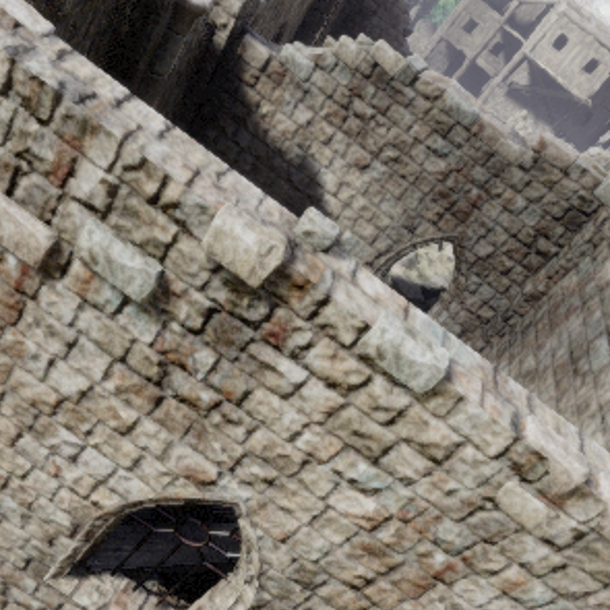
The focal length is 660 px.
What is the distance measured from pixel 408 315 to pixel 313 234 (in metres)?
1.09

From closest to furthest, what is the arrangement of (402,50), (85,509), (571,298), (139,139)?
1. (139,139)
2. (85,509)
3. (571,298)
4. (402,50)

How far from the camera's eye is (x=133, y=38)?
30.9ft

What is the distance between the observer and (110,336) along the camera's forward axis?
614cm

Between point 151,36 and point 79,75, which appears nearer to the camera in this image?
point 79,75

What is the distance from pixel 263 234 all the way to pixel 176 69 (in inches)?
352

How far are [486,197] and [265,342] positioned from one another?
10.1 meters

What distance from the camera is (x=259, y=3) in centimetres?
1462

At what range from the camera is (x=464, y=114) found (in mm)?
13720

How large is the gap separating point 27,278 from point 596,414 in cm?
855

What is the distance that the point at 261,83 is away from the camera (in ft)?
47.7

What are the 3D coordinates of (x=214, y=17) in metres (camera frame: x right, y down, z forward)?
(-1.87, -5.82, 13.79)

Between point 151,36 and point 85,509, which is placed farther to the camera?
point 151,36

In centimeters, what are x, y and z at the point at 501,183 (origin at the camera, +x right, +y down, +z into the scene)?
(414, -255, 1430)

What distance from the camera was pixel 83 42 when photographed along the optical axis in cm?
839

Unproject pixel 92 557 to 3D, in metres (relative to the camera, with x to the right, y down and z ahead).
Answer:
(-2.84, 3.37, 8.54)

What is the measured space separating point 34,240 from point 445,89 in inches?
401

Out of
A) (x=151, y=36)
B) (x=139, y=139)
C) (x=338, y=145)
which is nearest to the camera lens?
(x=139, y=139)

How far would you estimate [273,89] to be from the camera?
573 inches

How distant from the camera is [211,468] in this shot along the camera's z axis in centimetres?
664

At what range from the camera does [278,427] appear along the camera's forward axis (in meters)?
6.15

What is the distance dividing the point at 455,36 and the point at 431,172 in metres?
36.3

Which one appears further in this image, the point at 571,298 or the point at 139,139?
the point at 571,298
